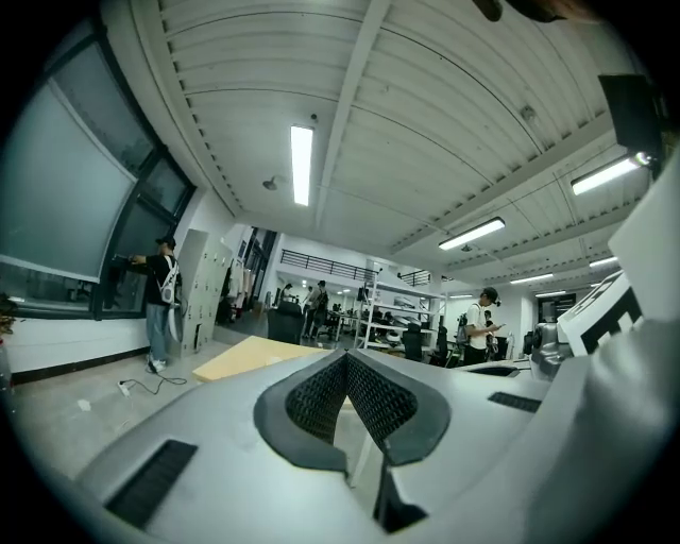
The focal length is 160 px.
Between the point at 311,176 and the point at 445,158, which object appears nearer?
the point at 445,158

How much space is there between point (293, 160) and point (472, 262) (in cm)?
428.7

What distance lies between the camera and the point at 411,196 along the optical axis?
2.010m

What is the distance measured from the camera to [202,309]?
1.970 metres

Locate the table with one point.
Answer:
(250, 358)

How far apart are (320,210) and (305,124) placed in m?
1.374

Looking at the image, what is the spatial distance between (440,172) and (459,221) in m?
0.879

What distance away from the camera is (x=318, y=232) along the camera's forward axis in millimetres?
3467

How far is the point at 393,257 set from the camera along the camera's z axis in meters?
3.881

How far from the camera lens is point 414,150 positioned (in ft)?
4.398

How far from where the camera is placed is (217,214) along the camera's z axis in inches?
94.42

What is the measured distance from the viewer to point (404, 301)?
3330 mm

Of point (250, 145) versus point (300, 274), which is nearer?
point (250, 145)

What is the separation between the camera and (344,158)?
1638 mm

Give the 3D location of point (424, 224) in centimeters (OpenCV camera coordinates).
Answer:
(140.6, -82.0, 258.7)

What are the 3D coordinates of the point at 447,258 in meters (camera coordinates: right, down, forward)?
(2.667, -0.328, 3.717)

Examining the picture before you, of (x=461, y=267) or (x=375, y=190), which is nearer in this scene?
(x=375, y=190)

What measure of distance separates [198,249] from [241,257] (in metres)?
2.307
